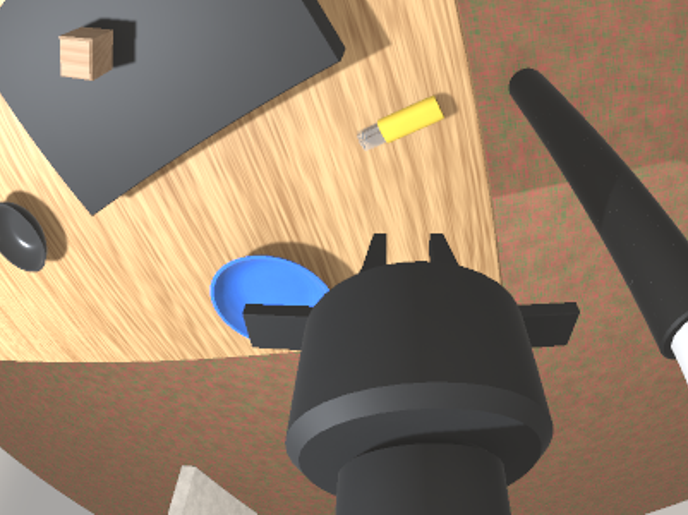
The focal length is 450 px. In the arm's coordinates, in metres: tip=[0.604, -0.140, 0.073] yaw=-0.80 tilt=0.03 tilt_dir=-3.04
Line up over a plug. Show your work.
Plug: pixel (400, 122)
Where the gripper would land: (403, 137)
Error right in the image ≈ -0.002 m
Error up in the image ≈ 0.015 m
Image right, in the arm's axes = (cos(yaw), sin(yaw)) = (cos(-0.80), sin(-0.80)) = (0.697, -0.717)
Image up, in the arm's axes = (-sin(yaw), cos(yaw)) = (0.717, 0.697)
Move = error right · image right + error up · image up = -0.002 · (0.697, -0.717) + 0.015 · (0.717, 0.697) = (0.009, 0.012) m
Goal = tip + move = (0.604, -0.140) + (0.009, 0.012) = (0.613, -0.128) m
Length of the move = √(0.009² + 0.012²) = 0.015 m
Lined up before moving (within 0.02 m)? 0.015 < 0.02, so yes
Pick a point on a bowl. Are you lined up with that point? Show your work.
Bowl: pixel (261, 287)
Where the gripper would land: (403, 137)
Error right in the image ≈ -0.111 m
Error up in the image ≈ -0.131 m
Image right, in the arm's axes = (cos(yaw), sin(yaw)) = (cos(-0.80), sin(-0.80)) = (0.697, -0.717)
Image up, in the arm's axes = (-sin(yaw), cos(yaw)) = (0.717, 0.697)
Move = error right · image right + error up · image up = -0.111 · (0.697, -0.717) + (-0.131) · (0.717, 0.697) = (-0.171, -0.012) m
Goal = tip + move = (0.604, -0.140) + (-0.171, -0.012) = (0.433, -0.152) m
Length of the move = √((-0.171)² + (-0.012)²) = 0.171 m
Lined up (within 0.02 m)? 0.171 ≥ 0.02, so no
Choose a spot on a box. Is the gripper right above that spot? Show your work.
Box: pixel (172, 24)
Where the gripper would land: (403, 137)
Error right in the image ≈ -0.126 m
Error up in the image ≈ 0.082 m
Image right, in the arm's axes = (cos(yaw), sin(yaw)) = (cos(-0.80), sin(-0.80)) = (0.697, -0.717)
Image up, in the arm's axes = (-sin(yaw), cos(yaw)) = (0.717, 0.697)
Move = error right · image right + error up · image up = -0.126 · (0.697, -0.717) + 0.082 · (0.717, 0.697) = (-0.029, 0.147) m
Goal = tip + move = (0.604, -0.140) + (-0.029, 0.147) = (0.575, 0.007) m
Length of the move = √((-0.029)² + 0.147²) = 0.150 m
Lined up (within 0.02 m)? 0.150 ≥ 0.02, so no
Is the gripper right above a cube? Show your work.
Cube: pixel (86, 54)
Where the gripper would land: (403, 137)
Error right in the image ≈ -0.170 m
Error up in the image ≈ 0.077 m
Image right, in the arm's axes = (cos(yaw), sin(yaw)) = (cos(-0.80), sin(-0.80)) = (0.697, -0.717)
Image up, in the arm's axes = (-sin(yaw), cos(yaw)) = (0.717, 0.697)
Move = error right · image right + error up · image up = -0.170 · (0.697, -0.717) + 0.077 · (0.717, 0.697) = (-0.063, 0.176) m
Goal = tip + move = (0.604, -0.140) + (-0.063, 0.176) = (0.541, 0.036) m
Length of the move = √((-0.063)² + 0.176²) = 0.187 m
Lined up (within 0.02 m)? 0.187 ≥ 0.02, so no
